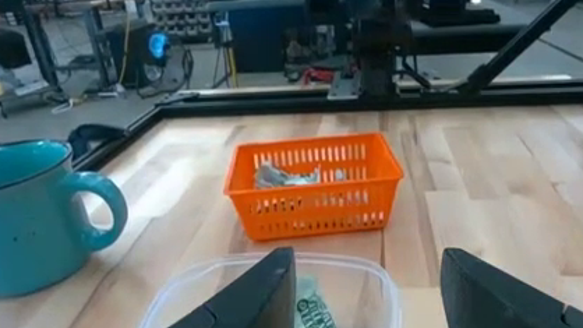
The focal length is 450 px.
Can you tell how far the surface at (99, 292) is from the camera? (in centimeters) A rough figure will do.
36

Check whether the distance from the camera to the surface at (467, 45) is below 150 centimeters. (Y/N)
Y

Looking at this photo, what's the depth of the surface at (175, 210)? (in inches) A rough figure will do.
19

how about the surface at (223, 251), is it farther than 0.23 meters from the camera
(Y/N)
Y

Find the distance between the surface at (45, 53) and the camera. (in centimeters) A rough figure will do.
364

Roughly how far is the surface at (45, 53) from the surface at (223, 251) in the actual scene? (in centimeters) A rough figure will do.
382

